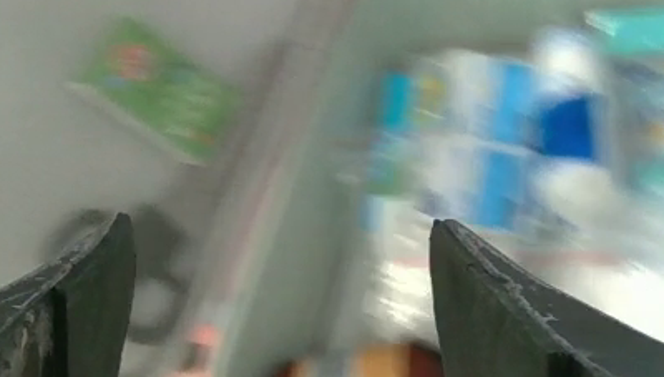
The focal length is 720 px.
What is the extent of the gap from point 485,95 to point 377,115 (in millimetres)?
63

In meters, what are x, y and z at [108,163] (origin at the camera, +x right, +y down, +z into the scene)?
(-0.089, -0.010, 0.282)

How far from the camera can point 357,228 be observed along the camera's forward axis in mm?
390

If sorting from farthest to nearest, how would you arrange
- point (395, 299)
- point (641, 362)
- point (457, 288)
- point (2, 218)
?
point (395, 299) > point (2, 218) > point (457, 288) > point (641, 362)

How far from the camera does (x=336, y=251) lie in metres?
0.39

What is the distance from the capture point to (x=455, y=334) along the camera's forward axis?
5.03 inches

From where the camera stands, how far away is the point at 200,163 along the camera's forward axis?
1.003 feet

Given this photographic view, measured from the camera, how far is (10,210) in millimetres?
262

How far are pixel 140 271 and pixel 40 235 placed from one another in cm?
4.4

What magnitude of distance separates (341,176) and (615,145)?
0.14 metres

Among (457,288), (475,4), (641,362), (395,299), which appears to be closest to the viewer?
(641,362)

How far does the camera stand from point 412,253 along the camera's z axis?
346 mm

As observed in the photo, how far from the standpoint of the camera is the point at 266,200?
33.8 cm

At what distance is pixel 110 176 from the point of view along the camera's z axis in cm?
28.2

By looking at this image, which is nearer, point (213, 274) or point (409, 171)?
point (213, 274)

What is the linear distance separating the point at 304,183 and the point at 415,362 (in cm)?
10.6

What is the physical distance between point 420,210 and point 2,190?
0.19m

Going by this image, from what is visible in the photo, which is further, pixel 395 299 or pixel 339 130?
pixel 339 130

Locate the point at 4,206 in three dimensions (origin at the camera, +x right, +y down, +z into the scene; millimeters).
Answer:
(-122, 7, 261)

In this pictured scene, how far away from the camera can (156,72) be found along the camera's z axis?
29.0 cm

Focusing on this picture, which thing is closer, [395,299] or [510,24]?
[395,299]

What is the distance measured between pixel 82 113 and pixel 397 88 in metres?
0.18

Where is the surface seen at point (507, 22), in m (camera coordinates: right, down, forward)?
(0.092, -0.088, 0.378)
